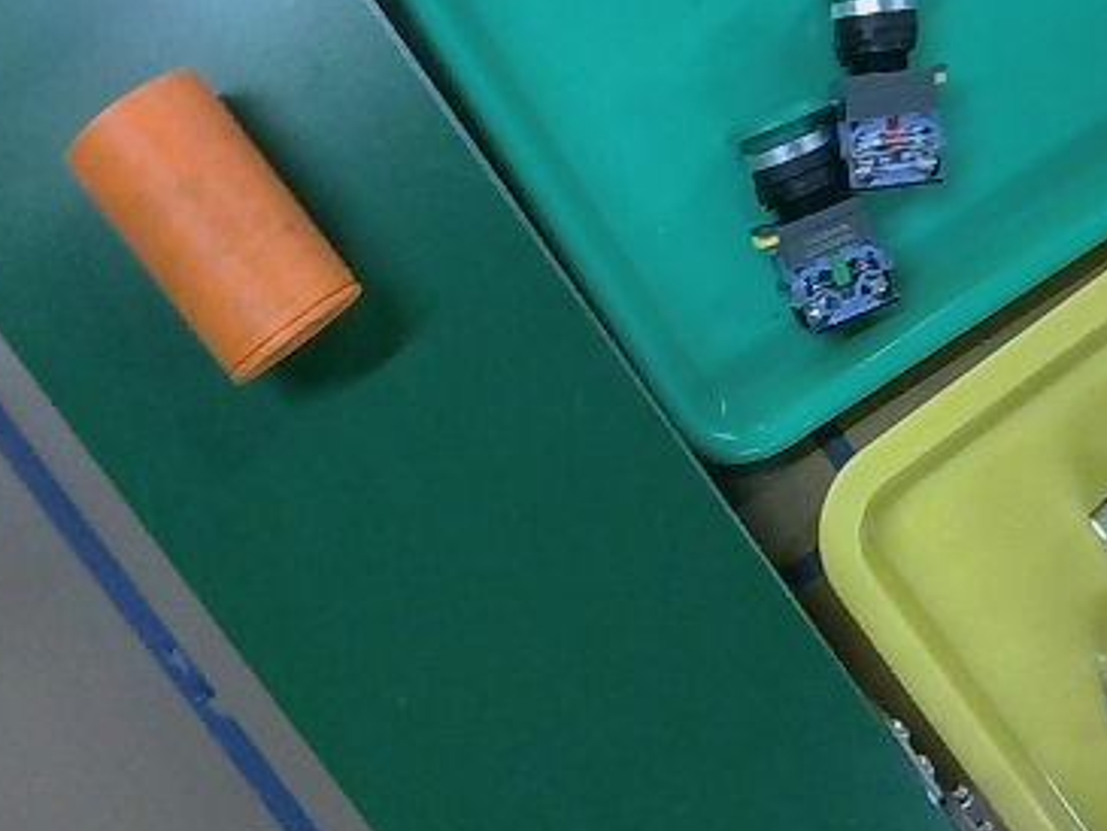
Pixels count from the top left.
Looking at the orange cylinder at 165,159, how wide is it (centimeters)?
4.5 centimeters
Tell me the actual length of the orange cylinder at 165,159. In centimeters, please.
8.3 centimeters
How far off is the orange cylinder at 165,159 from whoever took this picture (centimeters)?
39.3 centimeters
